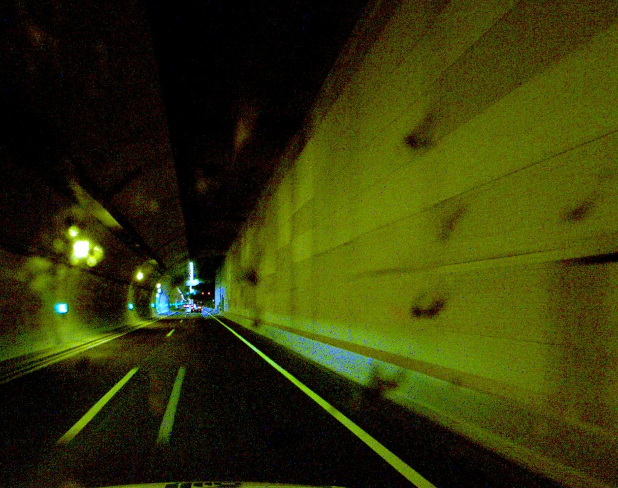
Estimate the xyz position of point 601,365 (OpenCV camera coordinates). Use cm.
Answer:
(282, 125, 552)

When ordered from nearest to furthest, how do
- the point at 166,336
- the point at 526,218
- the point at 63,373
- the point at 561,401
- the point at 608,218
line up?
1. the point at 608,218
2. the point at 561,401
3. the point at 526,218
4. the point at 63,373
5. the point at 166,336

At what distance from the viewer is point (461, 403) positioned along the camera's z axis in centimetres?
585

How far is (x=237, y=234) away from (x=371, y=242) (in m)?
35.2

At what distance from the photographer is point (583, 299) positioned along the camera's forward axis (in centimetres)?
581

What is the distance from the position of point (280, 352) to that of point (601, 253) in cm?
1061

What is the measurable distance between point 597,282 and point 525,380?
1319 mm

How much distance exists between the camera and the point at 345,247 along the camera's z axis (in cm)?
1316

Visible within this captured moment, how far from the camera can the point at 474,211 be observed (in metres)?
7.44

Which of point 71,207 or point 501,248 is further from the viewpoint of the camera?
point 71,207

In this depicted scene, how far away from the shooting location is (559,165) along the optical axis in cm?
596

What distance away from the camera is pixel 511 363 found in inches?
254

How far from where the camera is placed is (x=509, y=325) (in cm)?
656

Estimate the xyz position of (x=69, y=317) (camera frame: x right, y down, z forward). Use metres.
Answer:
(-10.07, 2.99, 18.23)

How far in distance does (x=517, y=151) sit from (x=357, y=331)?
6337mm

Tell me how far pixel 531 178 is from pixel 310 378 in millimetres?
5281

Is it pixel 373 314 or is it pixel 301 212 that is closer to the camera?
pixel 373 314

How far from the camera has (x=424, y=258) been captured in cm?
883

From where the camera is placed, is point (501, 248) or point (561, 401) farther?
point (501, 248)

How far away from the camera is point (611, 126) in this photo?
17.6ft

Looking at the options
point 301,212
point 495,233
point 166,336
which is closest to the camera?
point 495,233

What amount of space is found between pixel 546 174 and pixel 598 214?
2.86ft

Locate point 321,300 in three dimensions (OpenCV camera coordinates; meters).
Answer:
(0.25, 1.78, 15.44)
